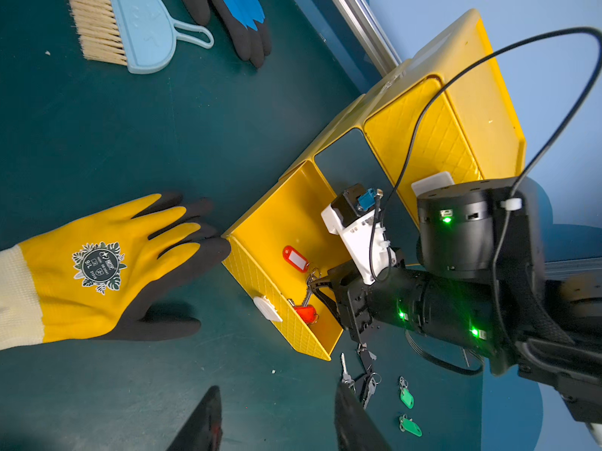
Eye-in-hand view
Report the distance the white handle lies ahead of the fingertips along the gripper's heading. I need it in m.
I'd say 0.335 m.
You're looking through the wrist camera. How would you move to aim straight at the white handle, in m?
0.112 m left and 0.169 m up, then it's aligned.
